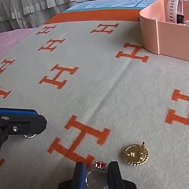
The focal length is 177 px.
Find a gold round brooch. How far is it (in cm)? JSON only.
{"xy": [135, 155], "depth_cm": 12.9}
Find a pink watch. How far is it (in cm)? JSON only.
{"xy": [174, 6], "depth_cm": 18.9}
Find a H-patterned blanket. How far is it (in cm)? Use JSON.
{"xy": [153, 106], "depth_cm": 16.0}
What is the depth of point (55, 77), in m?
0.232
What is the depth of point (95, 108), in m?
0.176
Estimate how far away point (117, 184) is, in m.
0.094
